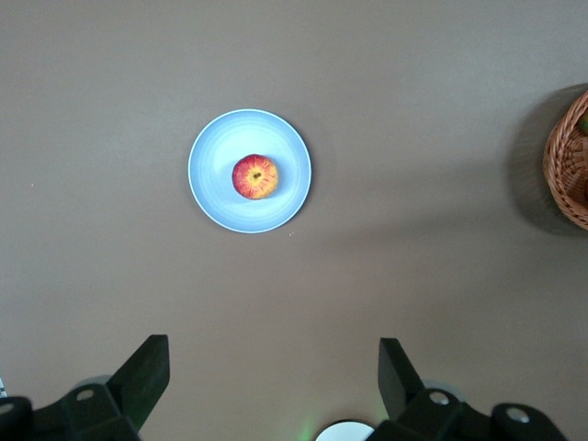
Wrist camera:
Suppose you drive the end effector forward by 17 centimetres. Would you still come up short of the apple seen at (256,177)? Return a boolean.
True
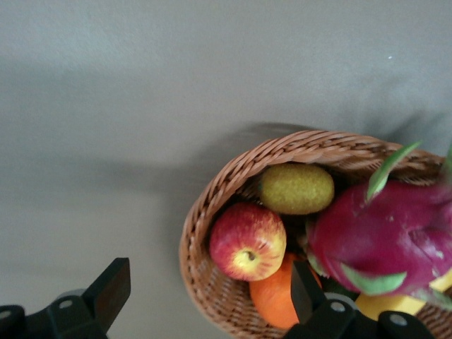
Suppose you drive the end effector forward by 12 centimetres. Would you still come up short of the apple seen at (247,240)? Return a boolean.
False
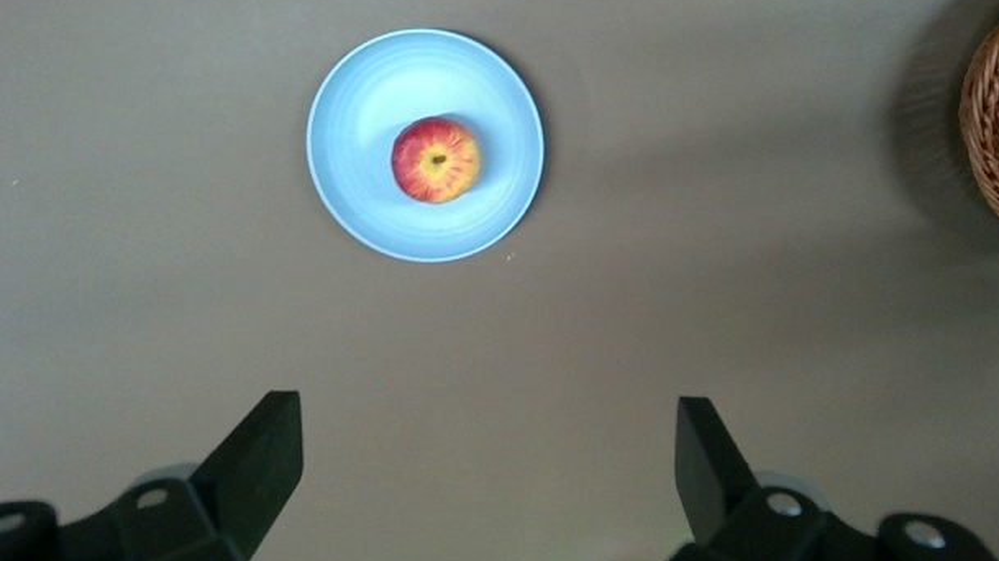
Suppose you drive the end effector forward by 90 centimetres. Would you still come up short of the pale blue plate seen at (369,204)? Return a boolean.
False
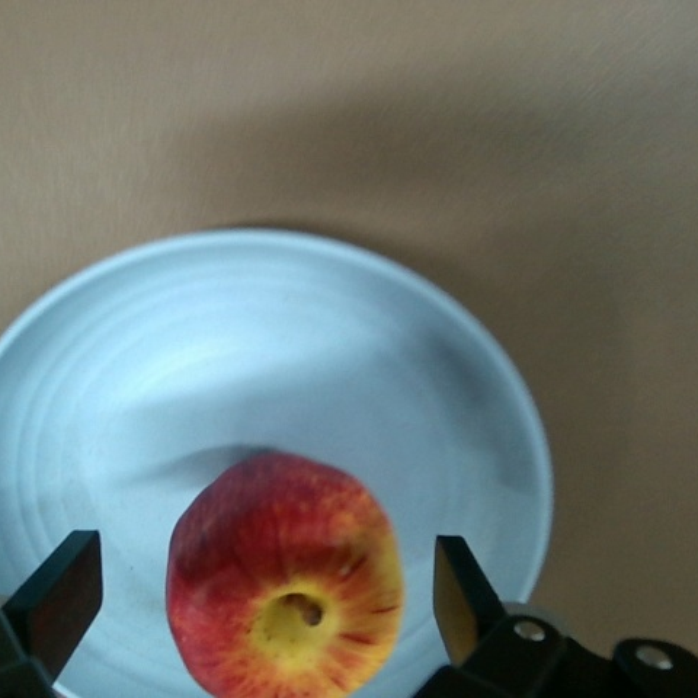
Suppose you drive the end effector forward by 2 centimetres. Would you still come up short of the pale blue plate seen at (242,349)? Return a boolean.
True
